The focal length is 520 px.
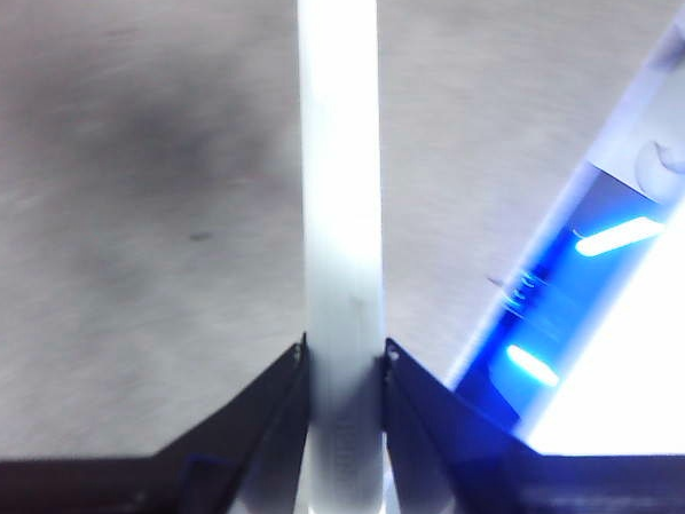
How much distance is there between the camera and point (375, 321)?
0.12 metres

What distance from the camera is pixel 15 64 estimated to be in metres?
0.28

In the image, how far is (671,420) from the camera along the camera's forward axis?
26.6cm

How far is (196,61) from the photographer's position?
27.9 centimetres

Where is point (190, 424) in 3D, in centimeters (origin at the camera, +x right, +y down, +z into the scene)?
(-7.8, 8.6, 27.1)

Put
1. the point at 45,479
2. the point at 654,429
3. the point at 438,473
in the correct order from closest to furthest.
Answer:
the point at 45,479
the point at 438,473
the point at 654,429

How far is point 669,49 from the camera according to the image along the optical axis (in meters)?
0.27

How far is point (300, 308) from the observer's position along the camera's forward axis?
0.891ft

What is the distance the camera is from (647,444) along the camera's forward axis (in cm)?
26.5

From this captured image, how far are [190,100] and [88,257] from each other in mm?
99

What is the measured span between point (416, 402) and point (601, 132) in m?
0.23

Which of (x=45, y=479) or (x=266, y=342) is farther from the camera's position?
(x=266, y=342)

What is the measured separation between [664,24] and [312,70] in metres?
0.25

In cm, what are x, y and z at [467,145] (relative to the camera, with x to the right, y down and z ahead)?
(6.6, -5.9, 27.3)

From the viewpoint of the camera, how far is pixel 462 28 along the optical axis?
276 millimetres

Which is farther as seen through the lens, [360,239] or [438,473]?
[360,239]

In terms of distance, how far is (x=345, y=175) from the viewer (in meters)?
0.11

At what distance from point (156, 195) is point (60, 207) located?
2.05 inches

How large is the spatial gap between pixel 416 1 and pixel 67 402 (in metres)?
0.28

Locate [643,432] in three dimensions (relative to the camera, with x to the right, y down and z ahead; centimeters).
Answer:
(15.3, 9.0, 26.7)

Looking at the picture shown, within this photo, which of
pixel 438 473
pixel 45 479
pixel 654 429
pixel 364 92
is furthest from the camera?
pixel 654 429

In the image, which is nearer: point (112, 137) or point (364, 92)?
point (364, 92)

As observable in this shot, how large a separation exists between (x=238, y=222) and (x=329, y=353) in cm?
17.2
